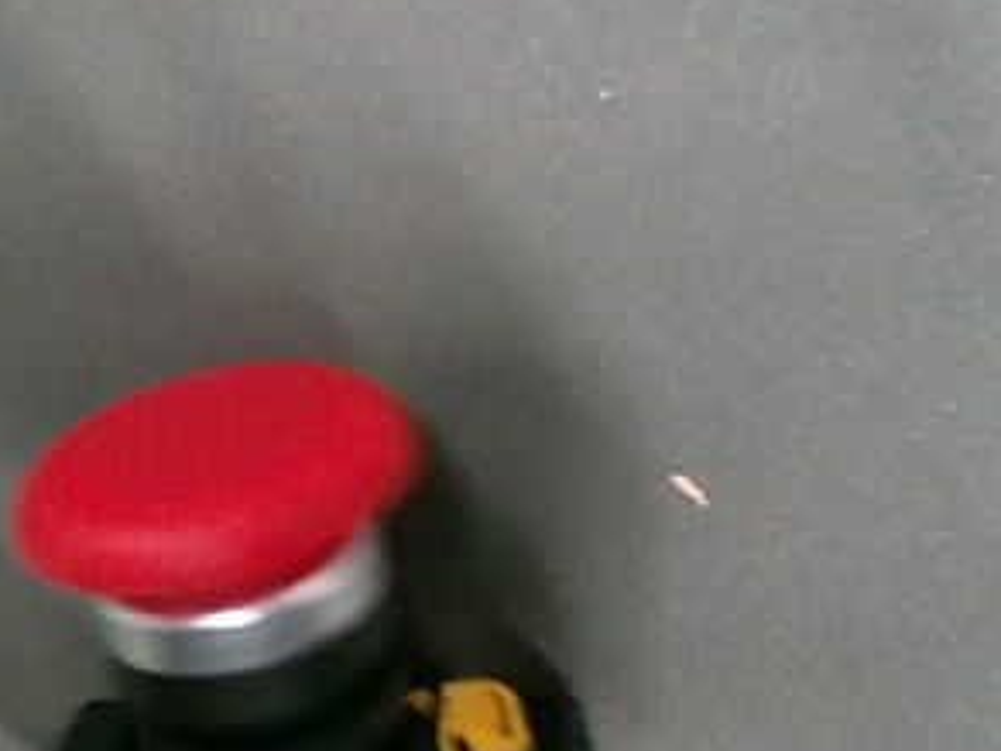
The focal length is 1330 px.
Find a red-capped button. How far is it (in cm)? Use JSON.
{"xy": [207, 492], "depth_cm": 12.3}
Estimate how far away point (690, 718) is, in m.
0.15
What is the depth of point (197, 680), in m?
0.13
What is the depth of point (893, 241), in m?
0.14
